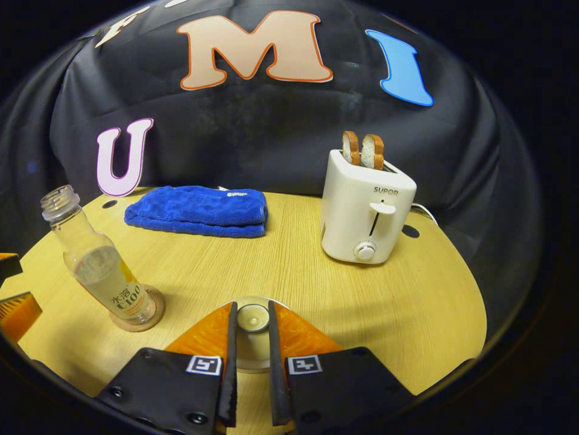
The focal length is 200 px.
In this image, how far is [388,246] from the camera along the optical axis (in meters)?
0.283

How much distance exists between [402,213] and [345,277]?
14.1 cm

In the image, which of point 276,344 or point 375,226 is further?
point 375,226

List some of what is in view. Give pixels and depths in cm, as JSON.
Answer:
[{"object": "lid knob", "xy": [253, 317], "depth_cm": 12.3}, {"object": "white toaster", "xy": [367, 208], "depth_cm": 25.4}, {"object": "folded blue towel", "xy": [198, 211], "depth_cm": 36.5}]

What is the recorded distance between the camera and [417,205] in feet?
1.628

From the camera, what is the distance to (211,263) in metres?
0.288

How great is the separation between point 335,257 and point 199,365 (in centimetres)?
28.1

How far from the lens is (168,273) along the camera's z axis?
252mm

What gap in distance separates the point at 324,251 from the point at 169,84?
24.89 inches

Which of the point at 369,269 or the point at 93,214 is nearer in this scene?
the point at 369,269

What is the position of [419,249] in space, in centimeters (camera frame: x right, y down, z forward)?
(29.7, 7.6, 35.8)

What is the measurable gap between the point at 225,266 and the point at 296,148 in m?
0.374

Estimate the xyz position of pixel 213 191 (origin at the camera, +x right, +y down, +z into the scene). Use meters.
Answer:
(-0.205, -0.083, 0.497)

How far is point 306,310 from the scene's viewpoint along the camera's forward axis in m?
0.228

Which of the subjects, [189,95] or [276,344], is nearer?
[276,344]

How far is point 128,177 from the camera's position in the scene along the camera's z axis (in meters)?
0.466

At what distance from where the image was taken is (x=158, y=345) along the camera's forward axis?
5.48 inches

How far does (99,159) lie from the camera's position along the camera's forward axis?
15.58 inches
